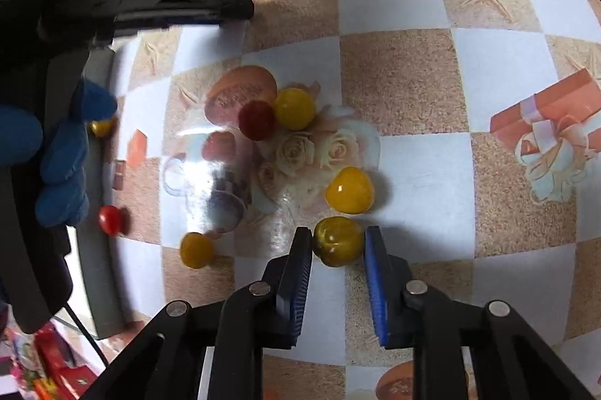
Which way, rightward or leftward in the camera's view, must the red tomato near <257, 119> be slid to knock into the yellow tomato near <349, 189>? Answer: Rightward
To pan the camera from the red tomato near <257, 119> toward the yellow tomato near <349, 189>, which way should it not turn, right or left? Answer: Left
